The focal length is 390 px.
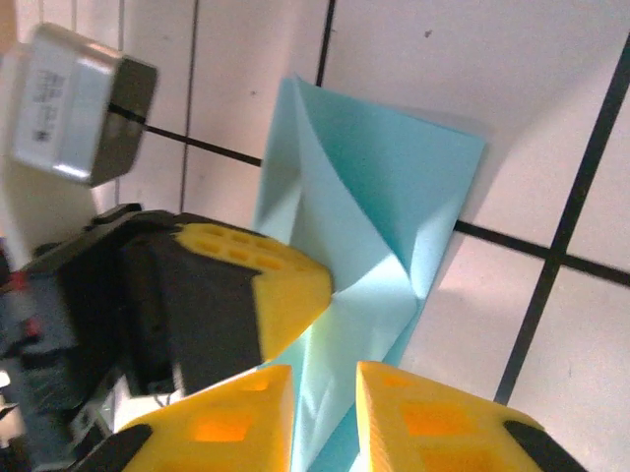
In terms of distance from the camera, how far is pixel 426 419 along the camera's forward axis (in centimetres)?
7.1

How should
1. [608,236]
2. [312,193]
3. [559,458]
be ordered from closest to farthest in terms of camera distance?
[559,458] → [608,236] → [312,193]

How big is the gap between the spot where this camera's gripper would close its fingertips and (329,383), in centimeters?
7.0

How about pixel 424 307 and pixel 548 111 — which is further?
pixel 424 307

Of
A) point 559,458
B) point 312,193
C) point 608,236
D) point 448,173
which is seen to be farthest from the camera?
point 312,193

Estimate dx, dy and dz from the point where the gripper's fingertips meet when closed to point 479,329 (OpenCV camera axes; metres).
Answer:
(0.051, -0.006, 0.031)

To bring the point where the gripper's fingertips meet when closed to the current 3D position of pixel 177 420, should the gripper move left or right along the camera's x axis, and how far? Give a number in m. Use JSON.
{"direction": "left", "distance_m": 0.026}

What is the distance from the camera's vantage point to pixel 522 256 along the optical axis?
11.3 cm

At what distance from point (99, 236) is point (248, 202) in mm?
79

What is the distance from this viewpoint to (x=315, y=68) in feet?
0.519

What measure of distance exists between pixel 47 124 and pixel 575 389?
0.171 metres

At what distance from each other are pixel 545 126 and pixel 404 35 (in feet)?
0.184

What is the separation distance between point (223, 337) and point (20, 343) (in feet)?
0.193

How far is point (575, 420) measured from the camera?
0.355ft

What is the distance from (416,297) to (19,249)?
0.132 meters

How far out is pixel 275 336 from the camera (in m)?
0.141

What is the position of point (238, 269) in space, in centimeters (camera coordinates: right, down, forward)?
(-2.6, 1.0, 13.3)

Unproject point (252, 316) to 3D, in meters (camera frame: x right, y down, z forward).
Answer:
(-0.022, 0.027, 0.136)

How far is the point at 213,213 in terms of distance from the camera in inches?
8.63

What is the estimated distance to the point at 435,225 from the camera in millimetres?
130

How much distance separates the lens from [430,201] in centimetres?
13.0

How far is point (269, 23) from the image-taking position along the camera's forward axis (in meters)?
0.173

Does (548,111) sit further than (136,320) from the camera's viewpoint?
No

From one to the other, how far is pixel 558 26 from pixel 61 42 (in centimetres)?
13.8

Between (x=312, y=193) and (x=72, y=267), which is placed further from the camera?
(x=312, y=193)

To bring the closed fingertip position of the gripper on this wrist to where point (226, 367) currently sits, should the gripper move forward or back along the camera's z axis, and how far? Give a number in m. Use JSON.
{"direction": "forward", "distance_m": 0.048}

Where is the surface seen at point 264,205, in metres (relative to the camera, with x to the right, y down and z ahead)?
(-0.024, -0.017, 0.189)
